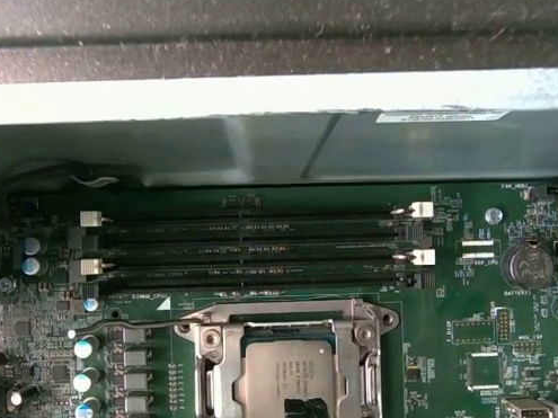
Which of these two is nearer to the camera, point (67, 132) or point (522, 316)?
point (67, 132)

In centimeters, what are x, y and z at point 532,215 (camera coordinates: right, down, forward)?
(12.1, 0.3, 21.4)

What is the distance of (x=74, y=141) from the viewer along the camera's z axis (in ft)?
0.466

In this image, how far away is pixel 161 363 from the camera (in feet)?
0.663

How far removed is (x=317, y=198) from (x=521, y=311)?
11.1 centimetres

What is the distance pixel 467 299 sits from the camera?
0.686 ft

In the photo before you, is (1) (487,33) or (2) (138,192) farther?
(2) (138,192)

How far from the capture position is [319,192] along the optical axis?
0.689ft

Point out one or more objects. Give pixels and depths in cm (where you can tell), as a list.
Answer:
- cpu cover (368,375): 19.8 cm
- round coin battery (529,264): 20.6 cm
- thin wire locking lever (127,323)

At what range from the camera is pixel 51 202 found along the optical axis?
0.207 meters

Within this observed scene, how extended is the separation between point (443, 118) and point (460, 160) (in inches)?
2.52

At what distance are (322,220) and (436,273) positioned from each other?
6.0 centimetres

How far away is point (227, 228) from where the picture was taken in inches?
8.14

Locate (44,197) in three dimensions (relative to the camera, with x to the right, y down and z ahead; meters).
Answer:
(-0.110, -0.005, 0.207)

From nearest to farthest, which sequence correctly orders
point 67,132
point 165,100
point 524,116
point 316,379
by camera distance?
1. point 165,100
2. point 524,116
3. point 67,132
4. point 316,379

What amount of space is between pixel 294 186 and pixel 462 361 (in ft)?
0.375

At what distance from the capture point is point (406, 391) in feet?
0.671

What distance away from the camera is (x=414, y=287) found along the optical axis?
20.7 cm
